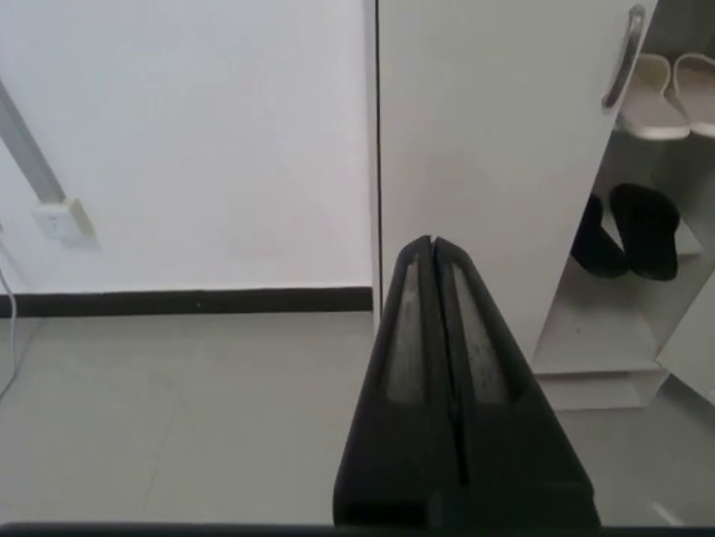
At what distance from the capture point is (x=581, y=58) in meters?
0.423

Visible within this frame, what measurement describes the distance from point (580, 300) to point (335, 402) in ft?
1.602

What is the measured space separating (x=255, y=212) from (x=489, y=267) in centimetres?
45.5

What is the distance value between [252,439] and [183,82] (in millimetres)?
589

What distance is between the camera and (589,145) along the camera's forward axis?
48.6 centimetres

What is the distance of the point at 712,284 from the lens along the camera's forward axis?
0.633 m

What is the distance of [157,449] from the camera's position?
2.849 ft

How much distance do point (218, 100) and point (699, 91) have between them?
641 millimetres

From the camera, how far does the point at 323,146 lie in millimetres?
792

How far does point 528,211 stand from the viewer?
0.544 m

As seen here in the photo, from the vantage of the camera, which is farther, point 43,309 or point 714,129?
point 43,309

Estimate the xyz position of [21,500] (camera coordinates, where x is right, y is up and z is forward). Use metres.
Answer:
(-0.547, -0.379, 0.830)

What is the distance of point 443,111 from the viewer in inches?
17.91

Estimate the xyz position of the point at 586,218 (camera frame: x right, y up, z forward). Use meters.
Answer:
(0.335, 0.073, 0.695)

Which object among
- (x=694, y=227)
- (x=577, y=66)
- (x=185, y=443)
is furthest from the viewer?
(x=185, y=443)

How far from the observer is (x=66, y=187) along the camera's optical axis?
857 mm

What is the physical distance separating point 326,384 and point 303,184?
0.376 m

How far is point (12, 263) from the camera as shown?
0.984 meters

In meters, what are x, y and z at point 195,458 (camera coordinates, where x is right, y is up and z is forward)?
(-0.276, -0.326, 0.854)

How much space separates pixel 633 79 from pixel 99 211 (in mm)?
855

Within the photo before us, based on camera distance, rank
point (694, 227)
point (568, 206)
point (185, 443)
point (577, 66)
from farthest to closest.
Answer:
point (185, 443) > point (694, 227) > point (568, 206) > point (577, 66)

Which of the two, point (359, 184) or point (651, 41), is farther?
point (359, 184)

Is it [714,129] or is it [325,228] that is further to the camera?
[325,228]
